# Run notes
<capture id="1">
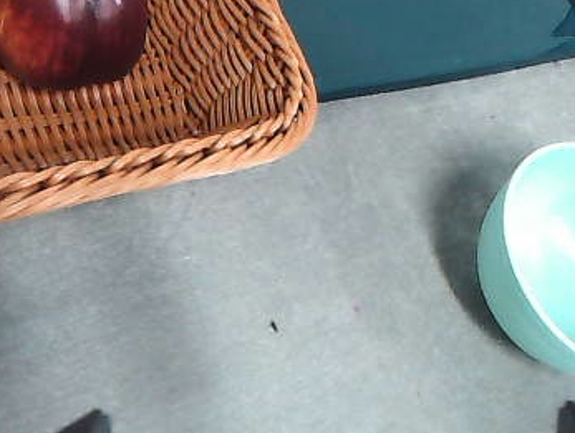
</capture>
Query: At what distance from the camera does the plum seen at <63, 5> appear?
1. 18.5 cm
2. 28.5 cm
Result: 2. 28.5 cm
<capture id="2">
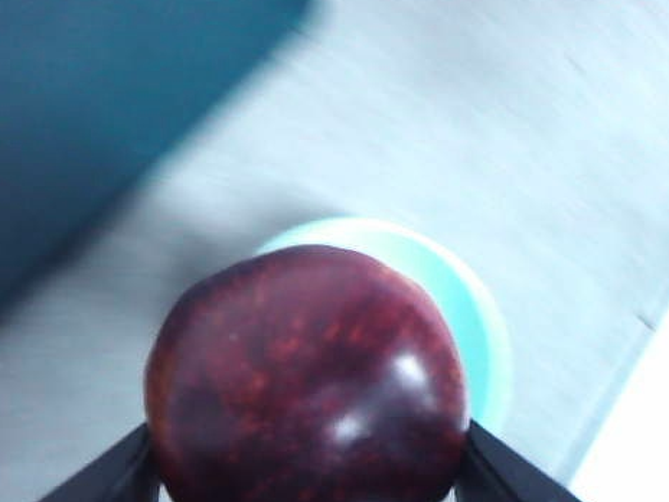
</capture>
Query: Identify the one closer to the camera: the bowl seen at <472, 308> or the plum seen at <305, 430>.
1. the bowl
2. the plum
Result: 2. the plum
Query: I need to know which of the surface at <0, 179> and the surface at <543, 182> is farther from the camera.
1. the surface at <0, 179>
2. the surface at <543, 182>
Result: 2. the surface at <543, 182>
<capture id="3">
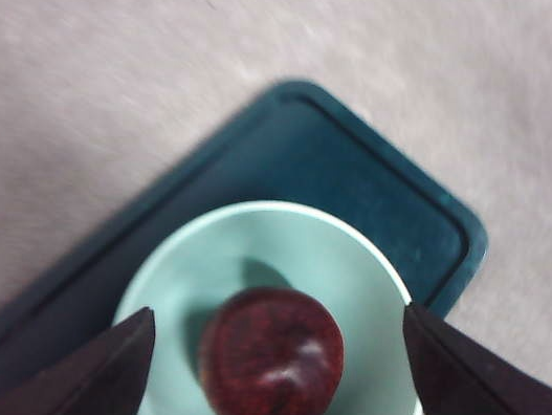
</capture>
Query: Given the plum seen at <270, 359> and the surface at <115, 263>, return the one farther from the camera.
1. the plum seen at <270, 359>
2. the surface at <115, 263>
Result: 2. the surface at <115, 263>
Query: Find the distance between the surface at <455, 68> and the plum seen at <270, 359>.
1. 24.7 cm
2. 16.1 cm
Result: 1. 24.7 cm
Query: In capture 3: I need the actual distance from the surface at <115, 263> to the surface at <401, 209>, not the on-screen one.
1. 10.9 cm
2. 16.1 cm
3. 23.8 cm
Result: 2. 16.1 cm
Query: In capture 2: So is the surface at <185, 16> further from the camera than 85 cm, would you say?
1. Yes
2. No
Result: 2. No
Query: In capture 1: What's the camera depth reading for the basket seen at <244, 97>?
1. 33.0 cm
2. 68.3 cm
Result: 1. 33.0 cm
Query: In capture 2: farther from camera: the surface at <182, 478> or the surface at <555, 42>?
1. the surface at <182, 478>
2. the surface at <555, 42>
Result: 2. the surface at <555, 42>
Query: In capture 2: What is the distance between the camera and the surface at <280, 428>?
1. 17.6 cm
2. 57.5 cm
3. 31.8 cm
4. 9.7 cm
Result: 4. 9.7 cm
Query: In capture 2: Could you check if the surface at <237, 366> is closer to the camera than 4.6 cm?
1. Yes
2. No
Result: 2. No
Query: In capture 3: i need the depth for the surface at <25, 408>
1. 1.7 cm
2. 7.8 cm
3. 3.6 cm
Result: 2. 7.8 cm
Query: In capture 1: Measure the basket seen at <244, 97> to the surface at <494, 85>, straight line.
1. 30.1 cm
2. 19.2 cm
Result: 2. 19.2 cm
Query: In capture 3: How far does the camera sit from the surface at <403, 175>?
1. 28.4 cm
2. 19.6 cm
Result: 1. 28.4 cm
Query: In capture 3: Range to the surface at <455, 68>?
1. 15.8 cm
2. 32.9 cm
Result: 2. 32.9 cm
